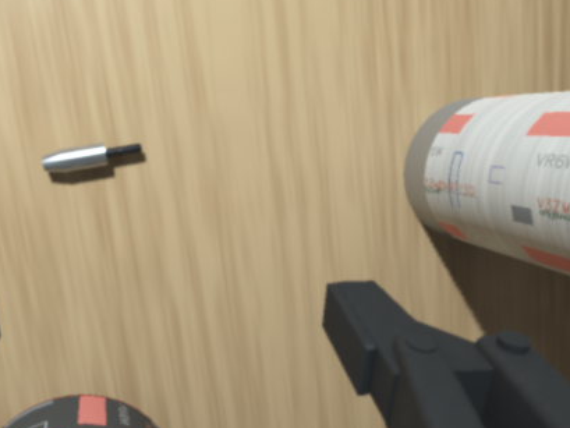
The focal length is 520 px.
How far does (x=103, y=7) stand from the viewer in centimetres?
18.5

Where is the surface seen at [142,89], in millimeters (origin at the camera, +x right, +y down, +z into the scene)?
(-55, -48, 195)

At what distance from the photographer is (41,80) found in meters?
0.181

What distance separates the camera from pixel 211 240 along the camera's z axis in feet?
0.704

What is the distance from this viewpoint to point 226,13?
0.660 ft

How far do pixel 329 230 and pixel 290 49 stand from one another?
0.078 metres

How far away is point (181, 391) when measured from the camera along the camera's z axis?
0.728 ft

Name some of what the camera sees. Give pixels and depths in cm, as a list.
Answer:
- plug (84, 156): 18.3 cm

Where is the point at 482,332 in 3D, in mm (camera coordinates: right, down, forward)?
(91, 56, 269)

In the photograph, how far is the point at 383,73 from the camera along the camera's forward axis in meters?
0.228

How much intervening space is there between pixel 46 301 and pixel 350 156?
5.54 inches

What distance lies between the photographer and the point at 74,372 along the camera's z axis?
204 millimetres

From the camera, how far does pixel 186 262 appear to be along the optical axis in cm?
21.3
